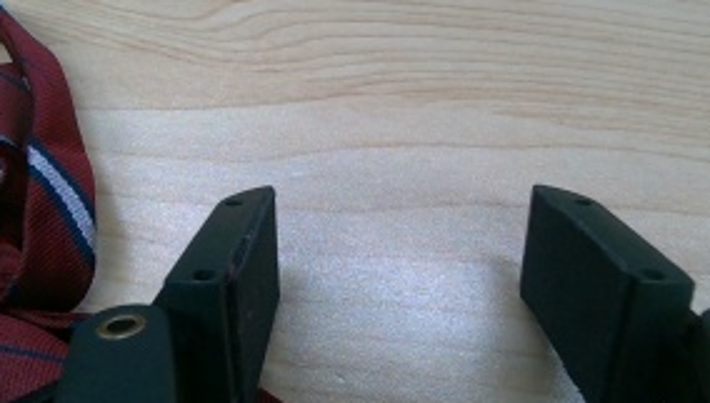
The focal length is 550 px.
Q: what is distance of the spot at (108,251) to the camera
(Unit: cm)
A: approx. 11.6 cm
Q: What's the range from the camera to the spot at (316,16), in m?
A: approx. 0.151 m
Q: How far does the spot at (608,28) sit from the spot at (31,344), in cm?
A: approx. 15.3 cm
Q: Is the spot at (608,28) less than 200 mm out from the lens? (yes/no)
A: yes
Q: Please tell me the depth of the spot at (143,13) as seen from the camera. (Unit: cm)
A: approx. 15.2 cm
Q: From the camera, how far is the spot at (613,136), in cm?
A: approx. 13.1 cm
